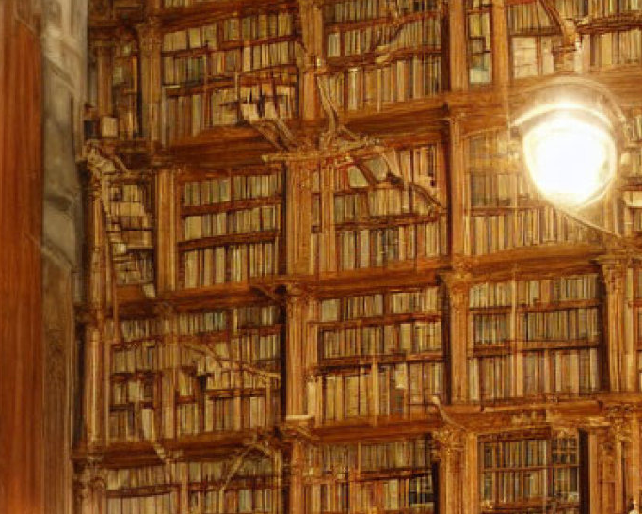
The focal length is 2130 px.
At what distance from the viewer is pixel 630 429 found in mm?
12691

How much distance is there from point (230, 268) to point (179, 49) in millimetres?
1588

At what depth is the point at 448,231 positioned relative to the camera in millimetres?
13333

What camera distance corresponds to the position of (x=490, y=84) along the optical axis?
13.4m

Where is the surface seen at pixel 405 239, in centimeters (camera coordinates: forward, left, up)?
(1347, -53, 11)

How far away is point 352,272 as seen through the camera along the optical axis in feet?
44.3

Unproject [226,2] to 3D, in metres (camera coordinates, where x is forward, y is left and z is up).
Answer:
(14.22, 0.63, 1.70)

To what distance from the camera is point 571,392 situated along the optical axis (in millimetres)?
12930

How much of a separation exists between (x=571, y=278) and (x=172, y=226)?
2731 millimetres

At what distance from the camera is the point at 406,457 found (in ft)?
43.5

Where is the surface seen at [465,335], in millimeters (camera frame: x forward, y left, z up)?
(13226, -898, -488)

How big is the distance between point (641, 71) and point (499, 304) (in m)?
1.68

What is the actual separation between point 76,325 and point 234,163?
151 centimetres

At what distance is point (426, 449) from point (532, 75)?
2427mm

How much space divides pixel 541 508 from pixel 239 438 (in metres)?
2.00

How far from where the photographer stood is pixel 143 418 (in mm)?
13874

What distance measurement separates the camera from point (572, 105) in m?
9.08

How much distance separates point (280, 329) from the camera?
13705 millimetres
